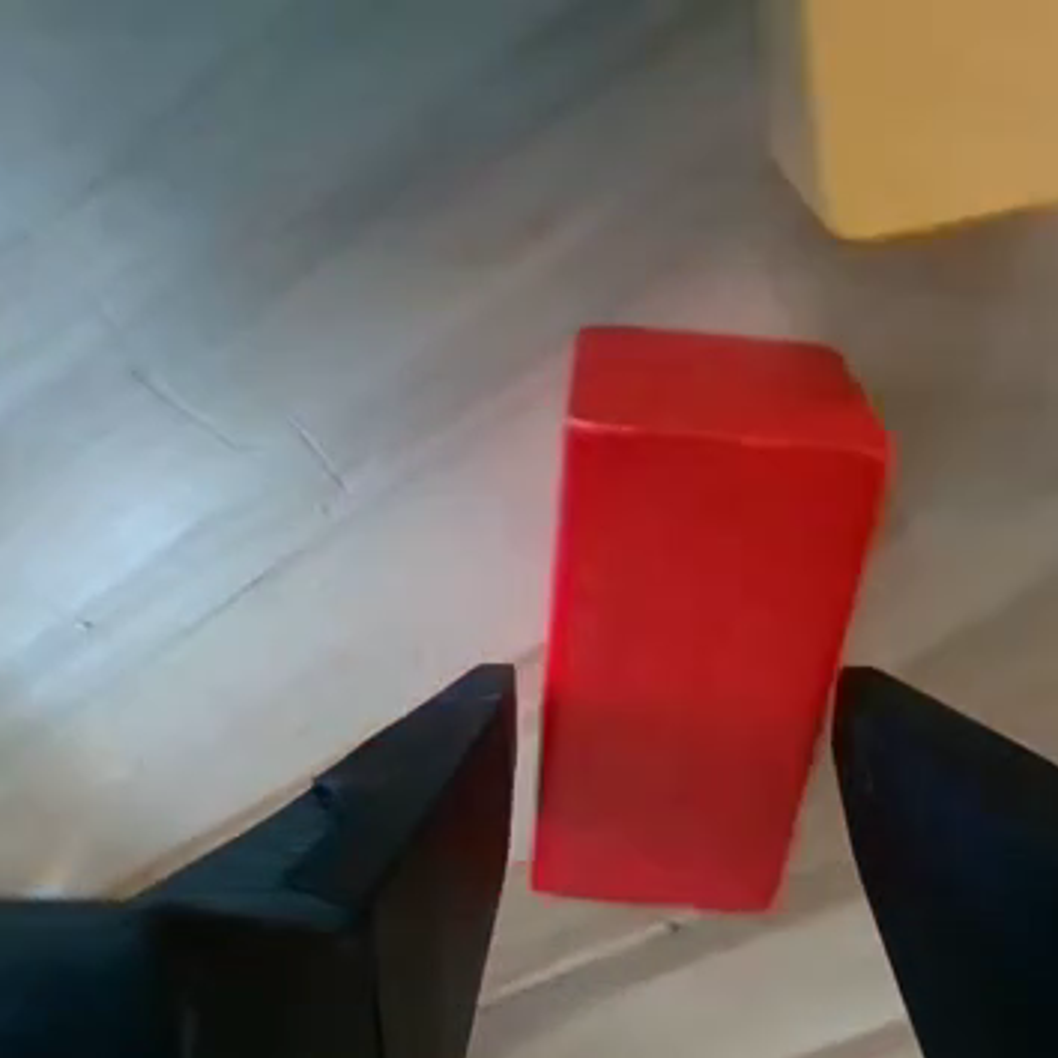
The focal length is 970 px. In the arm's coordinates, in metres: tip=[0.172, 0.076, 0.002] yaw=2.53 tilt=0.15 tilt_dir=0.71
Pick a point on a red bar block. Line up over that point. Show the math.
Red bar block: pixel (694, 611)
Where the gripper would land: (693, 716)
Offset right in the picture ≈ -0.001 m
Offset up in the picture ≈ 0.019 m
Picture right, in the arm's axes = (cos(yaw), sin(yaw)) = (cos(2.53), sin(2.53)) = (-0.819, 0.574)
Picture up, in the arm's axes = (-sin(yaw), cos(yaw)) = (-0.574, -0.819)
Move = offset right · picture right + offset up · picture up = -0.001 · (-0.819, 0.574) + 0.019 · (-0.574, -0.819) = (-0.010, -0.016) m
New position = tip + move = (0.172, 0.076) + (-0.010, -0.016) = (0.162, 0.060) m
Distance to move = √((-0.010)² + (-0.016)²) = 0.019 m
Lined up to begin with (within 0.02 m)? 0.019 < 0.02, so yes
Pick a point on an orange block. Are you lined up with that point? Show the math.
Orange block: pixel (1017, 109)
Where the gripper would land: (693, 716)
Offset right in the picture ≈ 0.020 m
Offset up in the picture ≈ 0.064 m
Picture right, in the arm's axes = (cos(yaw), sin(yaw)) = (cos(2.53), sin(2.53)) = (-0.819, 0.574)
Picture up, in the arm's axes = (-sin(yaw), cos(yaw)) = (-0.574, -0.819)
Move = offset right · picture right + offset up · picture up = 0.020 · (-0.819, 0.574) + 0.064 · (-0.574, -0.819) = (-0.053, -0.041) m
New position = tip + move = (0.172, 0.076) + (-0.053, -0.041) = (0.119, 0.035) m
Distance to move = √((-0.053)² + (-0.041)²) = 0.067 m
Lined up (within 0.02 m)? 0.067 ≥ 0.02, so no
